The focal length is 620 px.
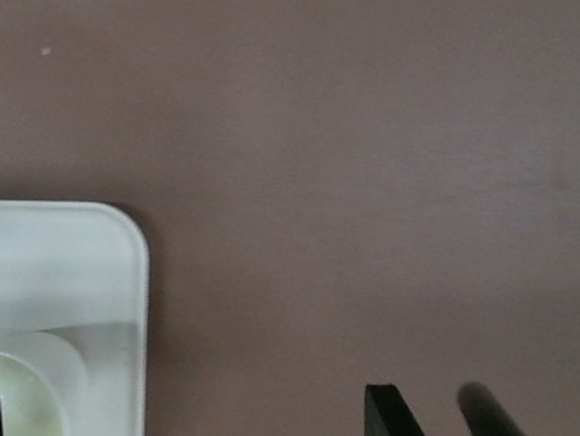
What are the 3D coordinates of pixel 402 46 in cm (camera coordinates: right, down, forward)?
(6.6, -10.1, 36.6)

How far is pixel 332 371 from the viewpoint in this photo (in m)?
0.37

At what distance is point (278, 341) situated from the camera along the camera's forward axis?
0.37 meters

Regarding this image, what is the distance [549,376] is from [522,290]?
52 mm

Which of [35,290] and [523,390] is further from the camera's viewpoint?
[523,390]

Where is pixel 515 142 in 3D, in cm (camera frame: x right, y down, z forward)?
(13.1, -4.5, 37.4)

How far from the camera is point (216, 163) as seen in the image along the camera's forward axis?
359 millimetres

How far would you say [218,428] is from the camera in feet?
1.20

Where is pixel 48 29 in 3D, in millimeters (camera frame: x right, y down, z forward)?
(-144, -112, 347)

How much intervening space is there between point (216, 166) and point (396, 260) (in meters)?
0.12

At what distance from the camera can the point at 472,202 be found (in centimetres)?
37.3

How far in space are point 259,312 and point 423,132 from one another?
0.468 feet

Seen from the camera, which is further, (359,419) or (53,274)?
(359,419)

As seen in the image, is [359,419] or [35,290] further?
[359,419]

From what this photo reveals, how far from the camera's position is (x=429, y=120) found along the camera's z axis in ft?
1.21

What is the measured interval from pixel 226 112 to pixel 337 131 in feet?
0.22

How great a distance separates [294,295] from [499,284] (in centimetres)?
12.0

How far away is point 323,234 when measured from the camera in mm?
366

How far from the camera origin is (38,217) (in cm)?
34.7

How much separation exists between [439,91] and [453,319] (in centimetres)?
13.3

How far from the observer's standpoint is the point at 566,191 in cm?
37.8
